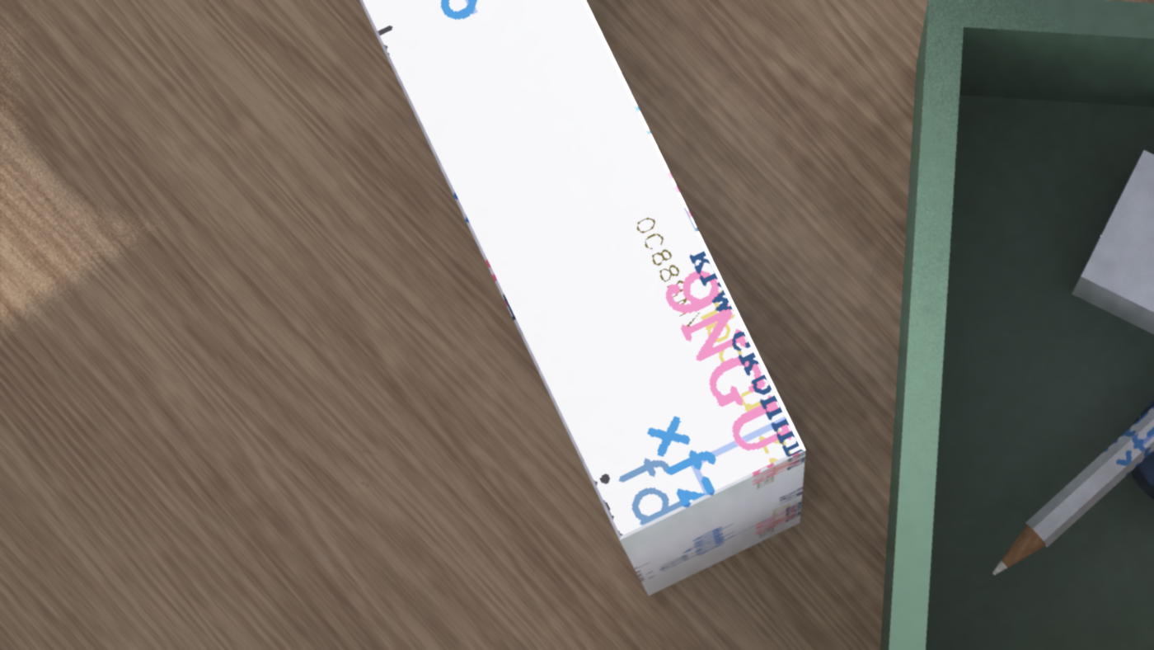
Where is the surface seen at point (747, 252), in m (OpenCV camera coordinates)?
(0.054, -0.023, 1.401)

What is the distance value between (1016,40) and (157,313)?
29.6 cm

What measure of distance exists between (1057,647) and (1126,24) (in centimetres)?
21.2

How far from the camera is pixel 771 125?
1.405m

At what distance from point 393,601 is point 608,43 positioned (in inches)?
7.52

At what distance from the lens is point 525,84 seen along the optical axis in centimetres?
114.4

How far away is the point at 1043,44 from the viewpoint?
1303mm

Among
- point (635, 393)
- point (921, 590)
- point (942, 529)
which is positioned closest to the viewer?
point (635, 393)

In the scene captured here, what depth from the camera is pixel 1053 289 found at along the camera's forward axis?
1.392m

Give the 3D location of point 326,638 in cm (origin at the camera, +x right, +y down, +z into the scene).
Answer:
(-7.9, 9.9, 139.2)

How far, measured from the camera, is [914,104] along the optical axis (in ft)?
4.581

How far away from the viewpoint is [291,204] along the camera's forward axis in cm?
140.9

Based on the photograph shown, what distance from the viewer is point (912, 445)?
4.170 feet

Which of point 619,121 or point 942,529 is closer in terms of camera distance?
point 619,121

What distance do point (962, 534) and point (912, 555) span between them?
4.70 inches

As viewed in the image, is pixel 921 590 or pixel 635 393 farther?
pixel 921 590

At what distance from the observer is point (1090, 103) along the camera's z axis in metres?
1.398

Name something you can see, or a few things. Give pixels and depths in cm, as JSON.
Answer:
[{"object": "box", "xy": [602, 275], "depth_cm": 113.7}]
